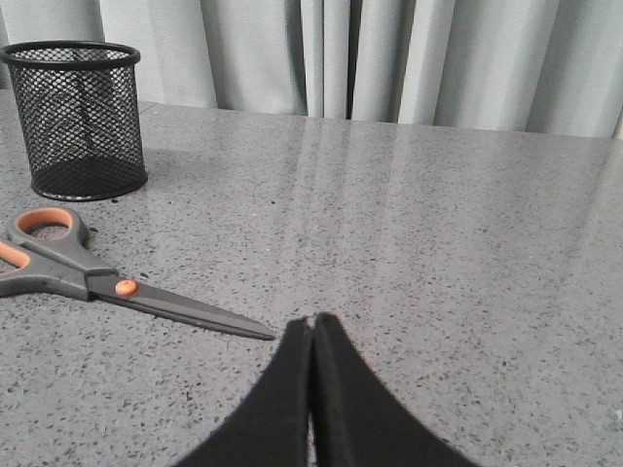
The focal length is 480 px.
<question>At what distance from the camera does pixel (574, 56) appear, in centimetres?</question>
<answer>55.6 centimetres.</answer>
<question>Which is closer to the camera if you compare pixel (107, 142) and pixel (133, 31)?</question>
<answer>Pixel (107, 142).</answer>
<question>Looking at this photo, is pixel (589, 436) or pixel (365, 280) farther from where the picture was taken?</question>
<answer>Pixel (365, 280).</answer>
